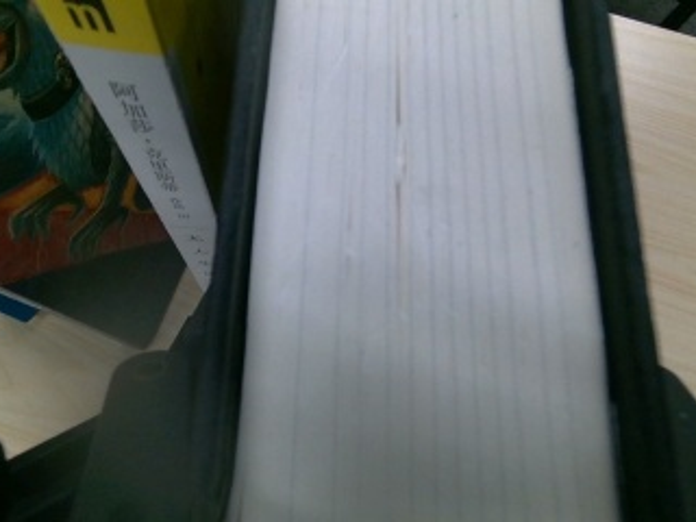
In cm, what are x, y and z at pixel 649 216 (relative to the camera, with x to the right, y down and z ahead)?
(17.5, -2.6, 28.5)

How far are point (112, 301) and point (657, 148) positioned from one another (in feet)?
1.050

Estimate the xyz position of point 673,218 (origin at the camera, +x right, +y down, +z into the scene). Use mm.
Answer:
(189, -25, 285)

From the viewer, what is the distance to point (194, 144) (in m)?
0.073

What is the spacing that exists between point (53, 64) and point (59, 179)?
0.035 meters

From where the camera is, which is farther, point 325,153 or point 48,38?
point 48,38

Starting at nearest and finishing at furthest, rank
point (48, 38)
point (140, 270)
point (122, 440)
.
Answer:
point (122, 440) → point (48, 38) → point (140, 270)

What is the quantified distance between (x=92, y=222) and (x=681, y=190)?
1.045ft

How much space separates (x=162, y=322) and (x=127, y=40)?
0.693 ft

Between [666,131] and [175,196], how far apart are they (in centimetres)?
32.1

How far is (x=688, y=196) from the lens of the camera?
290 millimetres

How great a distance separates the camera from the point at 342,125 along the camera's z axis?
0.223ft

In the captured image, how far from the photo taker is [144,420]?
0.209ft

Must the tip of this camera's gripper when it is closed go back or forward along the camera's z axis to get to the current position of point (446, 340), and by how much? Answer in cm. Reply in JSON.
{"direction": "back", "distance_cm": 5.2}

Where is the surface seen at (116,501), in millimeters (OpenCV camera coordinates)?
(-26, 27, 52)

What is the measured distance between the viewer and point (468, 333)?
61mm

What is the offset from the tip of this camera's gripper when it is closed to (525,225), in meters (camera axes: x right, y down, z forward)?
(0.022, -0.011, -0.047)

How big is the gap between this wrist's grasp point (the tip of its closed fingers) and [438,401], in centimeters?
5.5

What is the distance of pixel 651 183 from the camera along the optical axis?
29.2 cm

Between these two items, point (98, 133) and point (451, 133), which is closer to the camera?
point (451, 133)

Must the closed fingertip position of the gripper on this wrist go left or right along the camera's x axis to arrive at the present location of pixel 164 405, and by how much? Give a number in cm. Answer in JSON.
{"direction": "left", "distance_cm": 2.9}

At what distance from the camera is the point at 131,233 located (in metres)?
0.196

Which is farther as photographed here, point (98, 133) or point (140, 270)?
point (140, 270)

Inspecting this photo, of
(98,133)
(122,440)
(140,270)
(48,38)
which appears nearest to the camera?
(122,440)

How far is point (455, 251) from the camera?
0.210ft

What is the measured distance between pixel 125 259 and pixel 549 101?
17.9 cm

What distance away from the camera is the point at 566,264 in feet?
0.211
